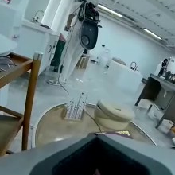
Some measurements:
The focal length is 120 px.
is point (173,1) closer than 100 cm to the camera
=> No.
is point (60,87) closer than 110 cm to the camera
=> No.
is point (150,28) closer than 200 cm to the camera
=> No.
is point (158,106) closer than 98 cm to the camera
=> No.
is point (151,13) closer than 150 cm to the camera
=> No.
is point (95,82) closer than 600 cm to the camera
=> Yes.
